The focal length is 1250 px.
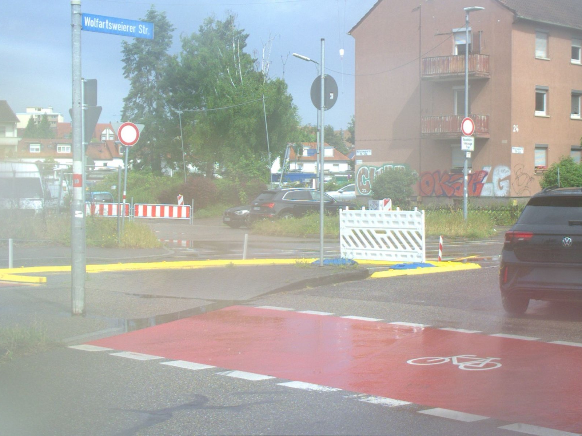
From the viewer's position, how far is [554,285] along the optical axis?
542 inches

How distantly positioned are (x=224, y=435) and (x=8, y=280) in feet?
40.5

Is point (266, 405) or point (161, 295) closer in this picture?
point (266, 405)

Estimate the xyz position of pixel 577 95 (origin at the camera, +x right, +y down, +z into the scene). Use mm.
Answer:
(14134, -6009, 61543)

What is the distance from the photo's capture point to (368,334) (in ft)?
41.9

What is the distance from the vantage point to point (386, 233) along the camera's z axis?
77.5 ft

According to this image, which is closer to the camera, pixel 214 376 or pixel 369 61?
pixel 214 376

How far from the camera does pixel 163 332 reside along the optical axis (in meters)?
13.0

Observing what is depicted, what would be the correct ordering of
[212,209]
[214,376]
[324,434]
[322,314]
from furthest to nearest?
[212,209] > [322,314] > [214,376] > [324,434]

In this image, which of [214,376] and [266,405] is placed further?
[214,376]

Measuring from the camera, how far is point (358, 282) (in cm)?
1934

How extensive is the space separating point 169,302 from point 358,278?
439 centimetres

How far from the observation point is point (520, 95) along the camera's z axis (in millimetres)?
58131

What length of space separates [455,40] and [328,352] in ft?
166

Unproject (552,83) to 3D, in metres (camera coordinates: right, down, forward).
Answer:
(12.54, -6.44, 59.84)

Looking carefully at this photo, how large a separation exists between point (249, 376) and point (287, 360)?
1.06 m

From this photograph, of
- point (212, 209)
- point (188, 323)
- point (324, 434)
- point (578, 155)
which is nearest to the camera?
point (324, 434)

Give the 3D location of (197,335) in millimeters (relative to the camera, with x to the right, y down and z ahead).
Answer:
(-959, 1197, 12779)

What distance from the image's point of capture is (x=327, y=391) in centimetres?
939

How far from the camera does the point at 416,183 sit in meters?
56.5

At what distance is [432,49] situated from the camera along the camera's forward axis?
6141 cm

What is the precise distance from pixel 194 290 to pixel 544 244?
5372mm

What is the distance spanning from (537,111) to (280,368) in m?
50.3
